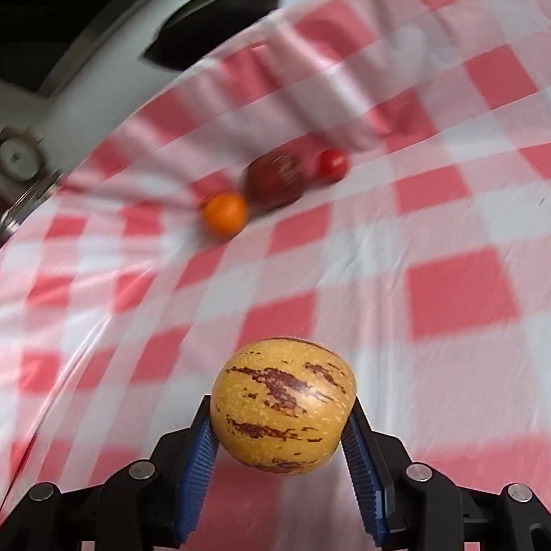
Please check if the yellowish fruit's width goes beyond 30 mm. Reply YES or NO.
YES

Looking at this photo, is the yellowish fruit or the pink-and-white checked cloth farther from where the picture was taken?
I think the pink-and-white checked cloth.

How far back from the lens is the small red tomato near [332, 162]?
298 mm from the camera.

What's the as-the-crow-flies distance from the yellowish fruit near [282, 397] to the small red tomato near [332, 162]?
271 mm

